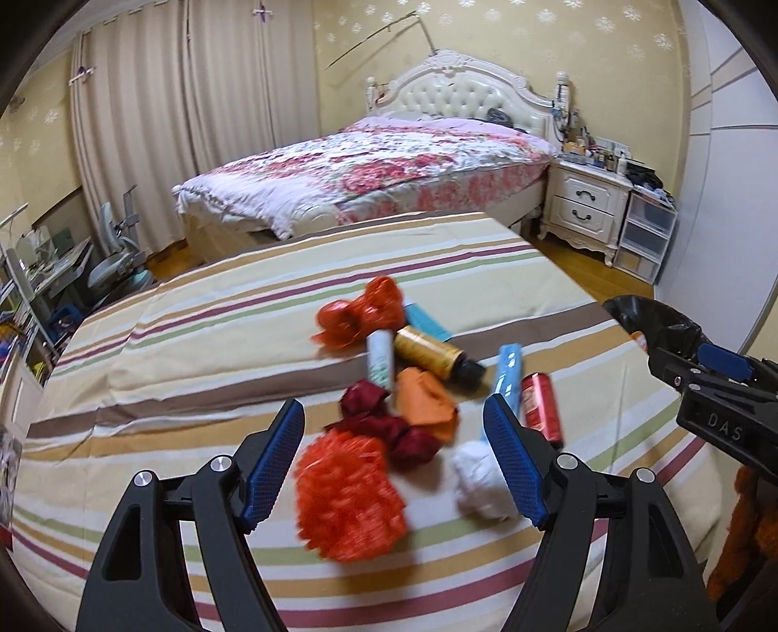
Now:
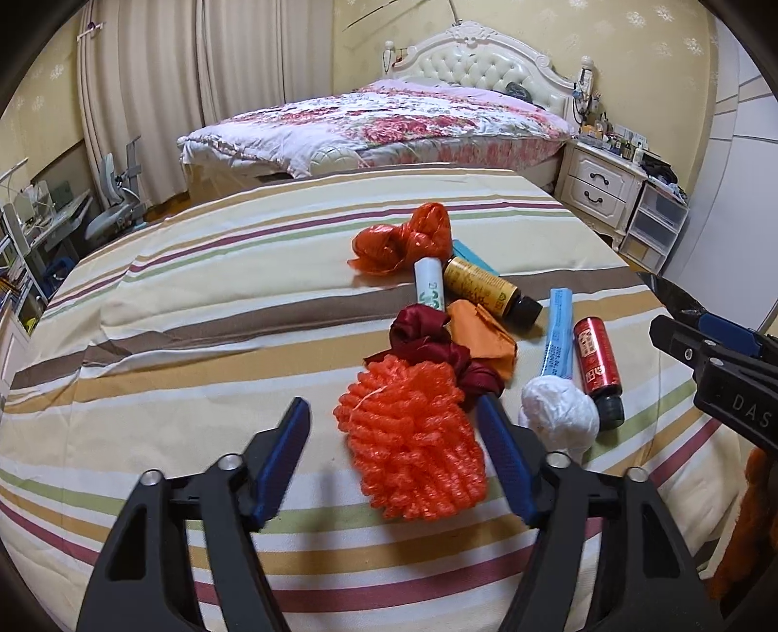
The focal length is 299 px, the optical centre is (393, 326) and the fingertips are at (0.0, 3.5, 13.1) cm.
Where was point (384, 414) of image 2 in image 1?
[316, 482]
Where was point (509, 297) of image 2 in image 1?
[452, 363]
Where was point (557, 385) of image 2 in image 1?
[478, 452]
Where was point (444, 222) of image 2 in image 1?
[393, 295]
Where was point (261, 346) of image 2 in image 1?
[243, 415]
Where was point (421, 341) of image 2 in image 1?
[362, 414]
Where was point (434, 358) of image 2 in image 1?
[369, 431]
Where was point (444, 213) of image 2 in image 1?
[394, 285]
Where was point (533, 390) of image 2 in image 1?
[457, 456]
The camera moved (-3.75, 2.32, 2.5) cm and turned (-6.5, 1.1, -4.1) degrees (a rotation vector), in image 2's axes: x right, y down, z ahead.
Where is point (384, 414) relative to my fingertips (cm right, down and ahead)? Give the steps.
Same point in image 1: (316, 482)
Lens distortion: too large to triangulate
Depth ≈ 10.3 cm
Right of the camera = (x − centre x) × depth / focal length = (384 − 393) × 10.3 / 299 = -0.3 cm
Down from the camera = (y − centre y) × depth / focal length = (414 − 326) × 10.3 / 299 = 3.0 cm
Offset = (right, down, depth) − fingertips = (-0.3, 3.0, 10.3) − (0.0, 3.5, 13.1) = (-0.3, -0.5, -2.8) cm
Between the fingers? maybe
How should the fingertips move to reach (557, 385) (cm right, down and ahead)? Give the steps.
Same point in image 1: (478, 452)
Lens distortion: too large to triangulate
Depth ≈ 11.7 cm
Right of the camera ≈ 7.3 cm
Down from the camera ≈ 2.6 cm
Offset = (right, down, depth) − fingertips = (7.3, 2.6, 11.7) − (0.0, 3.5, 13.1) = (7.3, -0.9, -1.4) cm
Between the fingers? no
